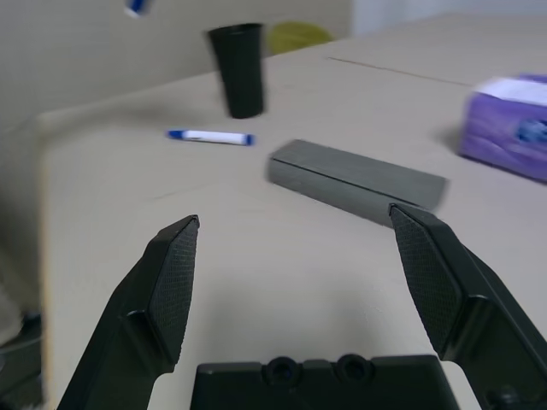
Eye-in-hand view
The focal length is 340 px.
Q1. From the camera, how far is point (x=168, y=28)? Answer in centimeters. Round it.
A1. Approximately 93 centimeters.

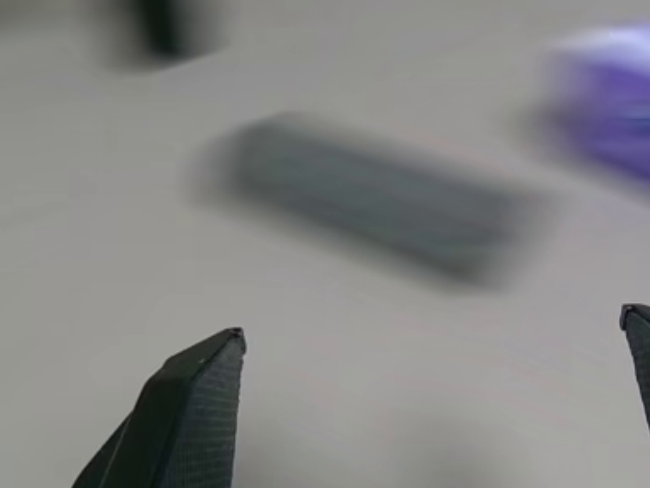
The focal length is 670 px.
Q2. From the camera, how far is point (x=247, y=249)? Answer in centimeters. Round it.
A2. Approximately 32 centimeters.

